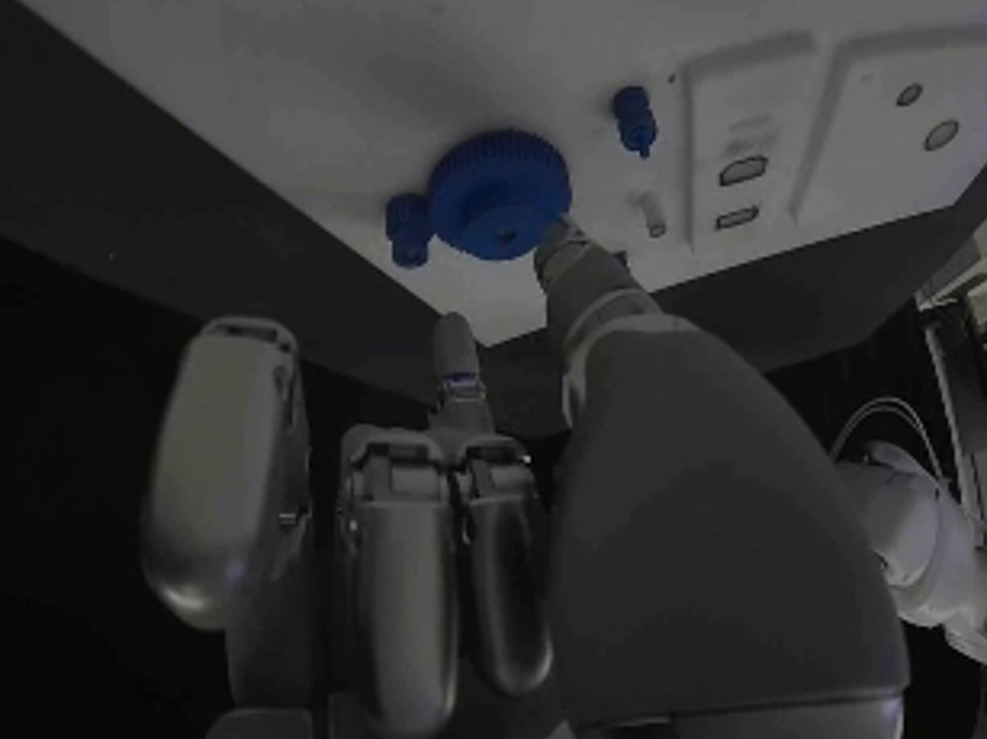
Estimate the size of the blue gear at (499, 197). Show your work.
Actual span ≈ 4.6 cm
Edges: (499, 133), (499, 258)
Span in the image = 258 − 133 = 125 px
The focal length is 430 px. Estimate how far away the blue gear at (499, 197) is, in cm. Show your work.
Depth = focal length × actual span / span in the image = 430 × 4.6 / 125 = 15.8 cm
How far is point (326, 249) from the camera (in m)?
0.191
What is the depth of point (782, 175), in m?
0.189
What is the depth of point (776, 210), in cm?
21.7
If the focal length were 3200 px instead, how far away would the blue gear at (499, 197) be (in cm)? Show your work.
Depth = focal length × actual span / span in the image = 3200 × 4.6 / 125 = 117.8 cm
